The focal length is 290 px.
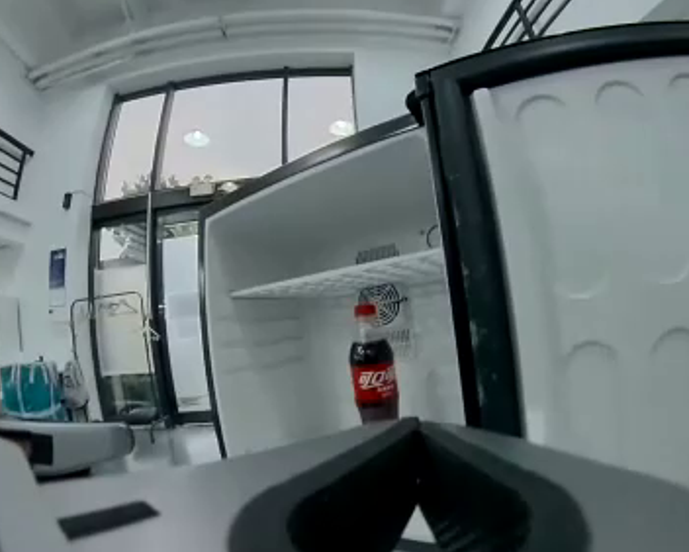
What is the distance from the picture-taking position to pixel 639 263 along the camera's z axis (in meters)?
0.116

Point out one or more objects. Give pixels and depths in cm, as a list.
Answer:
- bottle (374, 363): 37.5 cm

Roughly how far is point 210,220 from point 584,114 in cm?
48.4

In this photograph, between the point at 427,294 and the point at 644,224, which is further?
the point at 427,294

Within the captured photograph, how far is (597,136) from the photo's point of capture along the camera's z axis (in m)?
0.133

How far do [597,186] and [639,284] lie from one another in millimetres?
66

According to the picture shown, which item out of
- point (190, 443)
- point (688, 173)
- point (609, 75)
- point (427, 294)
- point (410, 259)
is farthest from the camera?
point (190, 443)

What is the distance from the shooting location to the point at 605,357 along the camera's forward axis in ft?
0.405

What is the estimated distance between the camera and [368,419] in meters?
0.370

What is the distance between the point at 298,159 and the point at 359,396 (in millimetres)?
308

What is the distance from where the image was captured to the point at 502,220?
0.165 m

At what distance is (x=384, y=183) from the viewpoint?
36.0 cm

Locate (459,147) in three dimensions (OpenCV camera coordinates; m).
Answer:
(0.075, -0.090, 0.183)

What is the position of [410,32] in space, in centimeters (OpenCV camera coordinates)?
(73.4, -351.4, 349.2)

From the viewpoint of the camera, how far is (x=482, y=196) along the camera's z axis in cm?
17.2

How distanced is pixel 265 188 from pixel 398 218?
0.658 ft

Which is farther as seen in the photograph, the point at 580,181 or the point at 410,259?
the point at 410,259

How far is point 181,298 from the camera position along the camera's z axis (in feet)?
11.130
